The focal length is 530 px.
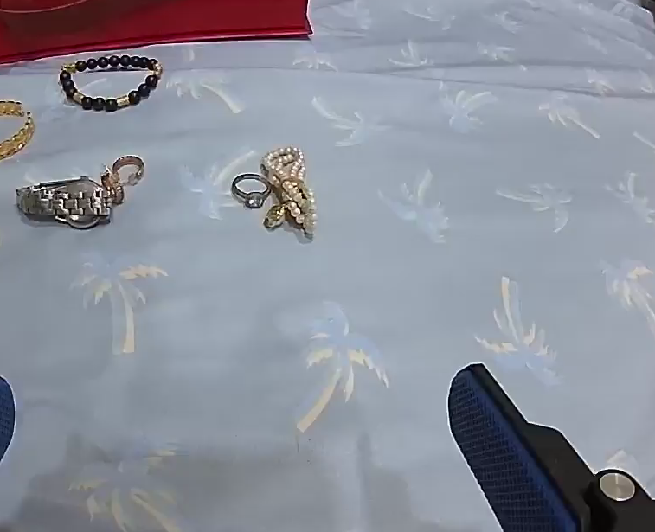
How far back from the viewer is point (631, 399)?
0.723 feet

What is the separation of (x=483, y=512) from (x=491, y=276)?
0.116 metres

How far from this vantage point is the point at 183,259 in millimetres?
240

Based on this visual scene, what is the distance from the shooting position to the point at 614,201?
31.2cm

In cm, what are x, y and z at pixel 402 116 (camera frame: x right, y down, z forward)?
(5.0, -9.5, 33.4)

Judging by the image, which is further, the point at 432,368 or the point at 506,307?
the point at 506,307

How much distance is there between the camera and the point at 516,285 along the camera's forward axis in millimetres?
255

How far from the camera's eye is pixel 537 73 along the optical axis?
0.404m

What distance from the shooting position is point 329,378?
211mm

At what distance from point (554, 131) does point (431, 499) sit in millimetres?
274

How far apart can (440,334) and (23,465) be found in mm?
178

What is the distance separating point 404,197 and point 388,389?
0.114 meters

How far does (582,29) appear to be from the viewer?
496mm

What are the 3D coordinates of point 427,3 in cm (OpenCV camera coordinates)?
(10.3, -24.5, 46.4)

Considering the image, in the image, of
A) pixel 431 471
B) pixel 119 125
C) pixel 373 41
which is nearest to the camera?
pixel 431 471

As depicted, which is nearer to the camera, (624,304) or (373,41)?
(624,304)

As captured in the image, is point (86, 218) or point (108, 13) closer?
point (86, 218)

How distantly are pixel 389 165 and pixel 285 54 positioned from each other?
5.37 inches

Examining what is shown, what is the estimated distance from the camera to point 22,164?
0.868 feet

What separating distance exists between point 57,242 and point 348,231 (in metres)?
0.142

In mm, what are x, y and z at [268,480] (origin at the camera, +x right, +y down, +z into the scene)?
(-19, 77, 181)

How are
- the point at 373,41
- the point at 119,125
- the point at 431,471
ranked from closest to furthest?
1. the point at 431,471
2. the point at 119,125
3. the point at 373,41

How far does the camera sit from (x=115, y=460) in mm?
175
